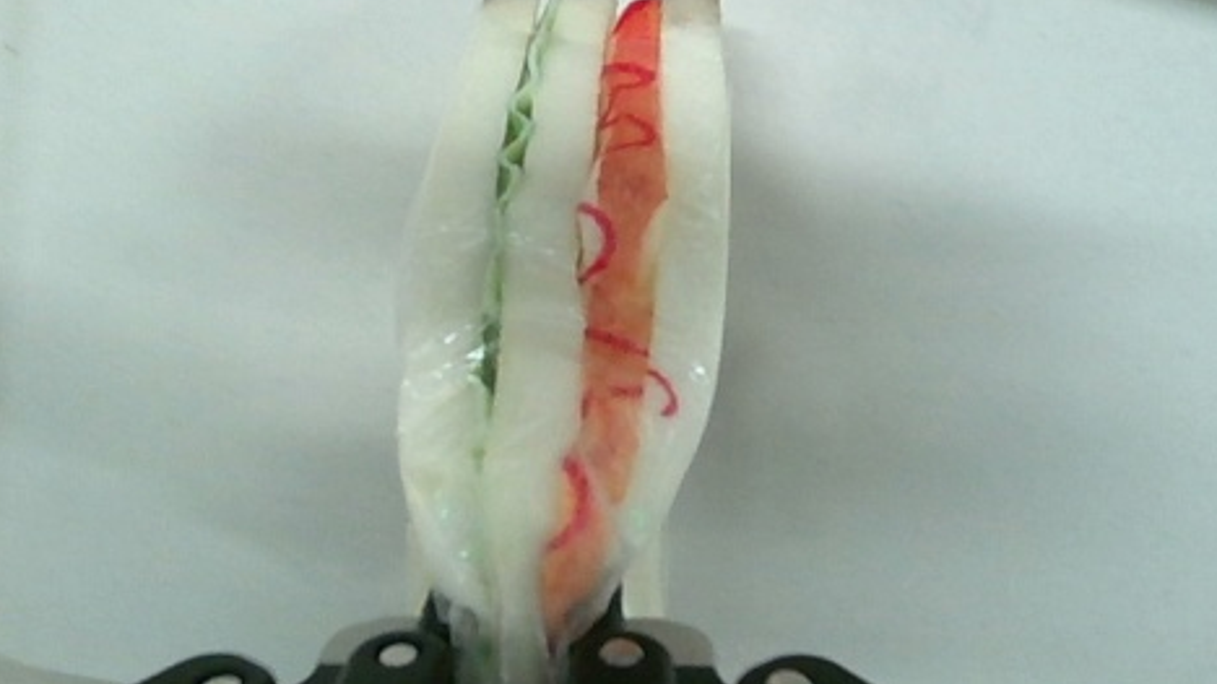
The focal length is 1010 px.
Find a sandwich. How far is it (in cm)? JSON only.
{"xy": [570, 321], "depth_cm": 15.1}
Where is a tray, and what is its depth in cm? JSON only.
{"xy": [1077, 266], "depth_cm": 25.1}
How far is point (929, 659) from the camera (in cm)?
28.1
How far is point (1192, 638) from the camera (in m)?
0.281
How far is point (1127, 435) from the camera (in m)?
0.264
